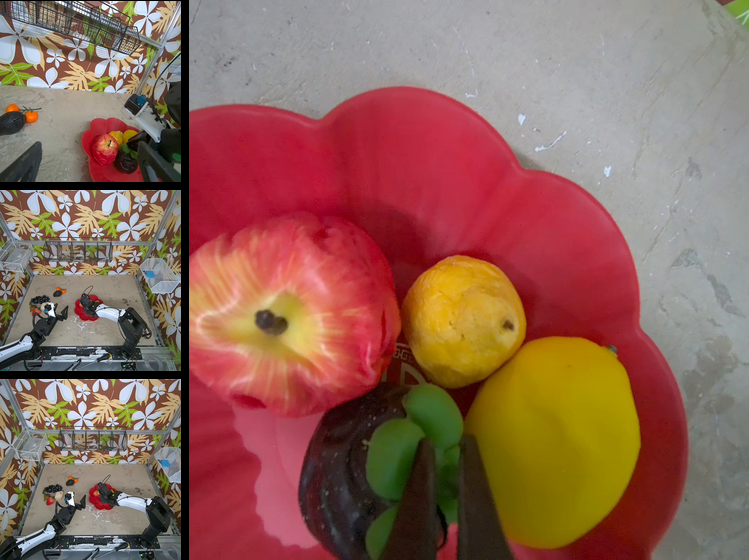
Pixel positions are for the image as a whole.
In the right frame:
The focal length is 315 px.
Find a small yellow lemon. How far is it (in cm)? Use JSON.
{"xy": [463, 320], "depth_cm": 12.2}
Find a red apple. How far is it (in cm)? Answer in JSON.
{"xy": [283, 315], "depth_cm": 8.9}
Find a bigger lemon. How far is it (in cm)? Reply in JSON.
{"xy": [555, 437], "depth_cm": 11.4}
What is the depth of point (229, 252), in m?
0.09
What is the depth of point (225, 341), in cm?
8.7
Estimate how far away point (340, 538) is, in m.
0.10
